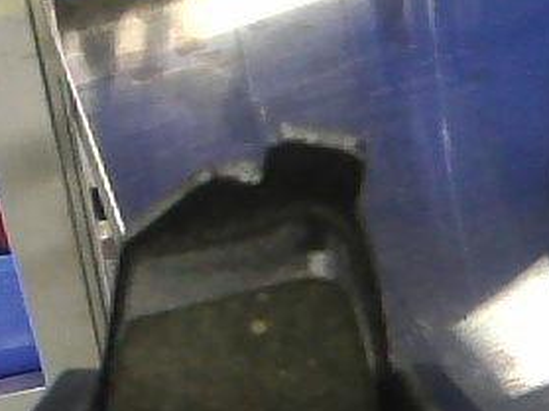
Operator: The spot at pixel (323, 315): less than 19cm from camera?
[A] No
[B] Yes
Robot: [B] Yes
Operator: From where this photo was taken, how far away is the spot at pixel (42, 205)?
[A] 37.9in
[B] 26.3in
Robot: [B] 26.3in
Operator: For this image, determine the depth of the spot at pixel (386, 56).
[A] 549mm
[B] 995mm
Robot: [A] 549mm
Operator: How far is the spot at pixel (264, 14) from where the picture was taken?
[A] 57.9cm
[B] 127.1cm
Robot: [A] 57.9cm
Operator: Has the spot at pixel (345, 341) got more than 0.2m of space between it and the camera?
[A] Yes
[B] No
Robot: [B] No
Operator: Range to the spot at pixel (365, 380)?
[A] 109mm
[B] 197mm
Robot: [A] 109mm
